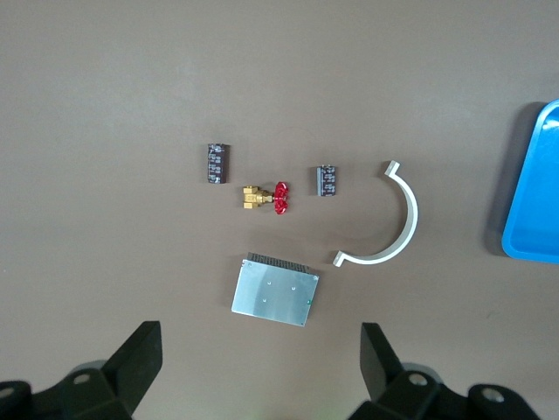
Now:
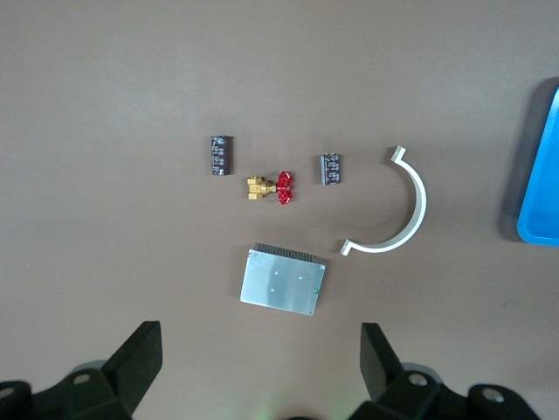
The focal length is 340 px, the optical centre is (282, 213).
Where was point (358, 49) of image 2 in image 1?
[356, 65]
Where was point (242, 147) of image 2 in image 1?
[239, 156]
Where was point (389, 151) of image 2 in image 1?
[383, 165]
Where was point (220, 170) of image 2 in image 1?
[216, 178]
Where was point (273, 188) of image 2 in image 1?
[269, 198]
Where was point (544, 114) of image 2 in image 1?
[528, 135]
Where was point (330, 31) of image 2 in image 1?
[330, 46]
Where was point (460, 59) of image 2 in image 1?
[452, 80]
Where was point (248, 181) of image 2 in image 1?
[244, 190]
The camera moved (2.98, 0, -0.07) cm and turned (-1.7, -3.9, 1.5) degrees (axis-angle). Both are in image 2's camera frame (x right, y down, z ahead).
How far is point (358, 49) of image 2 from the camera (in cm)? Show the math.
In image 1: (356, 65)
Lens distortion: small
Corrected for the turn = (356, 65) rotated by (1.7, 3.9, -1.5) degrees = (378, 48)
Disparity in x = 378 - 358 = 20 px
Pixels from centre = 378 - 282 = 96 px
Depth = (focal length * move right - pixels from centre * move ahead) / disparity = (340 * 2.98 - 96 * (-0.07)) / 20 = (1013.2 - (-6.72)) / 20 = 1019.92 / 20 = 51.0 cm
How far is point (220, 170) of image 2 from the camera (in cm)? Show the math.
In image 1: (216, 178)
Lens distortion: small
Corrected for the turn = (216, 178) rotated by (1.7, 3.9, -1.5) degrees = (239, 170)
Disparity in x = 239 - 220 = 19 px
Pixels from centre = 239 - 282 = -43 px
Depth = (focal length * move right - pixels from centre * move ahead) / disparity = (340 * 2.98 - (-43) * (-0.07)) / 19 = (1013.2 - 3.01) / 19 = 1010.19 / 19 = 53.2 cm
